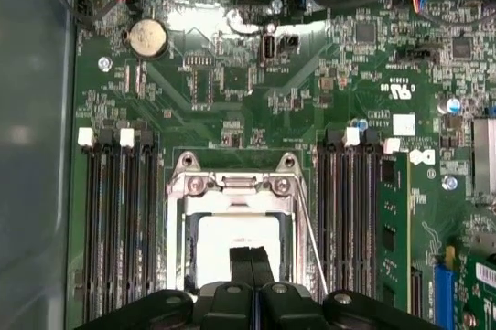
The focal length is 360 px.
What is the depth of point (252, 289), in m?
0.108
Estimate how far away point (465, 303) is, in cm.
18.2
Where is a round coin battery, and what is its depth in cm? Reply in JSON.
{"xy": [149, 37], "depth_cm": 19.5}
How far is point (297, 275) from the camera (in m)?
0.196
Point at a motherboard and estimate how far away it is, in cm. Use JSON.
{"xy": [239, 97], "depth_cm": 20.2}
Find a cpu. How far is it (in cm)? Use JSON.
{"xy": [216, 243], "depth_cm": 18.8}
